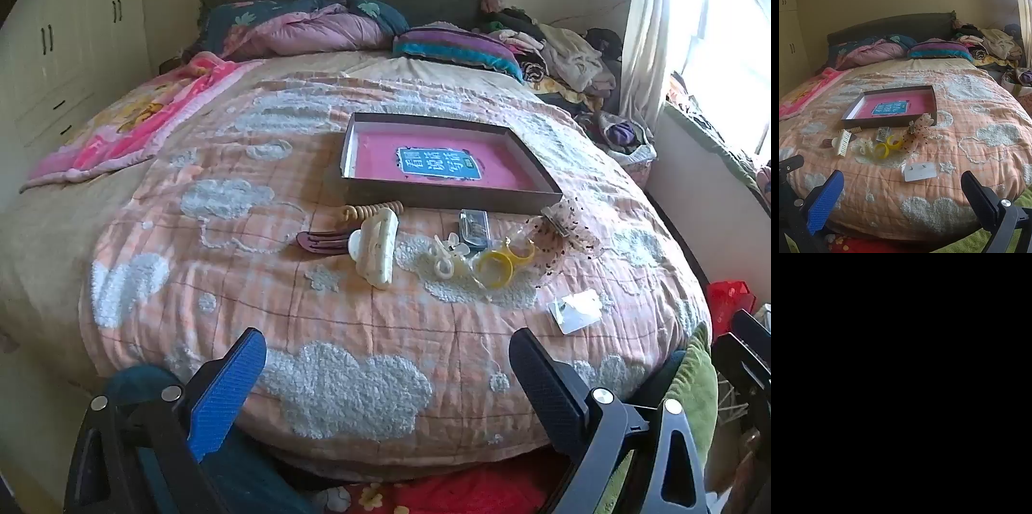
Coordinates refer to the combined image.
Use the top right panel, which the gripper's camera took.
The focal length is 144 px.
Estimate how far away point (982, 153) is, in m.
0.300
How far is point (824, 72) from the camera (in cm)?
130.3
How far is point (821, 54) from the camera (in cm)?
223.8
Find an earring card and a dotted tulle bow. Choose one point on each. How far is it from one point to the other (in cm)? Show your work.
Earring card: at (920, 172), depth ≈ 28.4 cm
Dotted tulle bow: at (920, 131), depth ≈ 31.1 cm
Offset in the image plane ≈ 8.4 cm
Depth offset = 31.1 - 28.4 = 2.7 cm
Total distance = √(offset in the image plane² + depth offset²) = √(8.4² + 2.7²) = 8.8 cm
